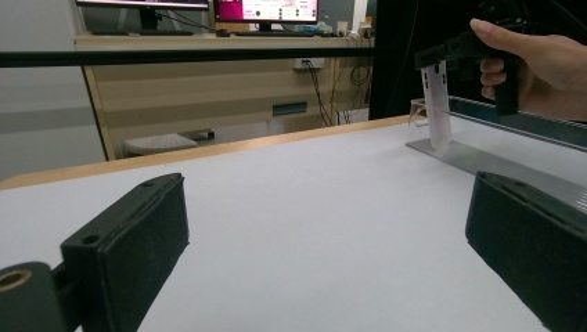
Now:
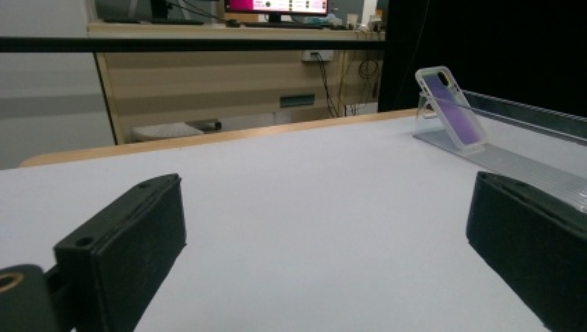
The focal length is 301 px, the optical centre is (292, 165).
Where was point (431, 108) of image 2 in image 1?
[423, 114]
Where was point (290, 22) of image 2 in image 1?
[280, 31]
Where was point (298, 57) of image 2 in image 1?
[289, 65]
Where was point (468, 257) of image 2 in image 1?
[467, 277]
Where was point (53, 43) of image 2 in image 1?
[38, 57]
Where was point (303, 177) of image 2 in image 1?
[294, 193]
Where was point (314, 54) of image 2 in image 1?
[306, 62]
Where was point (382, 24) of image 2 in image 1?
[372, 30]
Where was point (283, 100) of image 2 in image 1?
[275, 108]
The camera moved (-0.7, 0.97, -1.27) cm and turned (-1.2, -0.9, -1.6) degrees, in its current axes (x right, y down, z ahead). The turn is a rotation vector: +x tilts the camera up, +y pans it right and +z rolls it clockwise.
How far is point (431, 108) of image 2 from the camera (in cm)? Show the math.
Same point in image 1: (423, 114)
Lens distortion: small
Without the rotation = (423, 114) rotated by (1.2, 0.9, 1.6) degrees = (431, 111)
Shift in y = 111 - 108 = 3 px, too small to triangulate
Depth ≈ 46.0 cm
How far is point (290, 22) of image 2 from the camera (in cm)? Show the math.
Same point in image 1: (280, 31)
Lens distortion: small
Without the rotation = (280, 31) rotated by (1.2, 0.9, 1.6) degrees = (289, 23)
Shift in x = 289 - 290 = -1 px, too small to triangulate
Depth ≈ 180.3 cm
